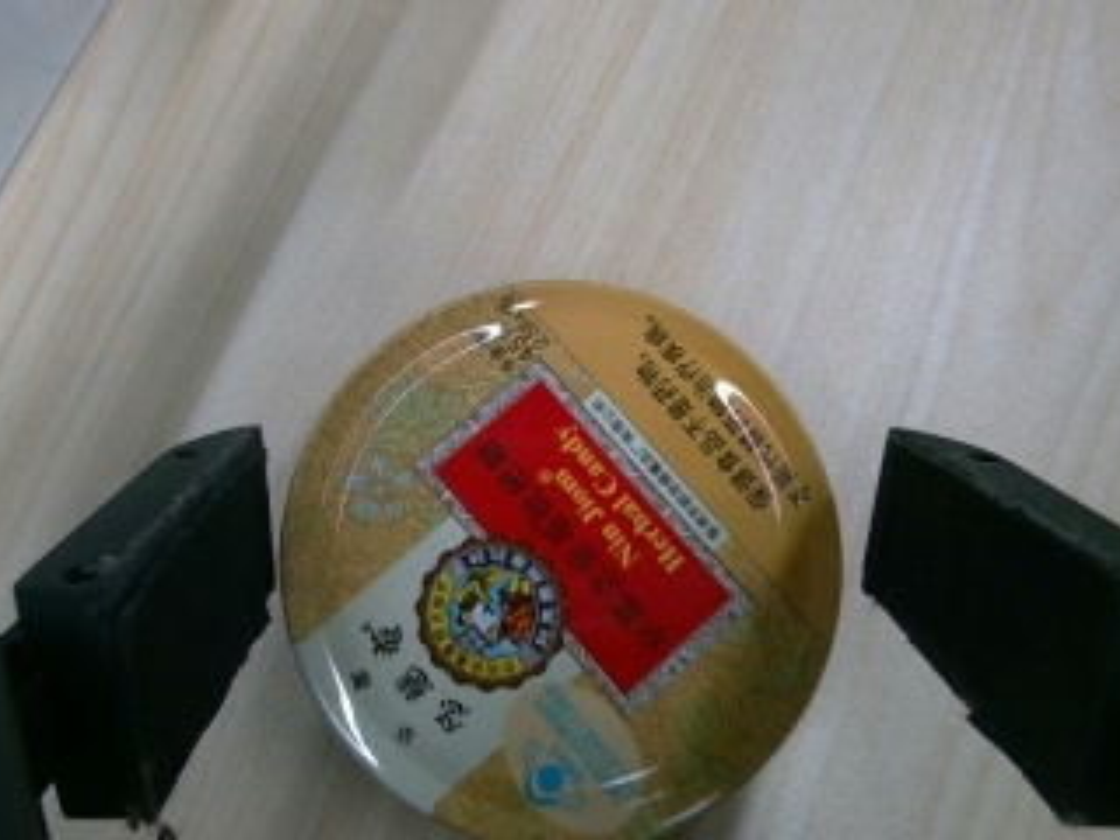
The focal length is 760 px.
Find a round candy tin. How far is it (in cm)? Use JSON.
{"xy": [561, 530], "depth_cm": 9.5}
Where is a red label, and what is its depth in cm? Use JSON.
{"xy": [537, 481], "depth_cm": 9.6}
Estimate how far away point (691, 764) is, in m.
0.091
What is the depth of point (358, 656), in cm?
9.2
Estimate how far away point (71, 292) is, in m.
0.122
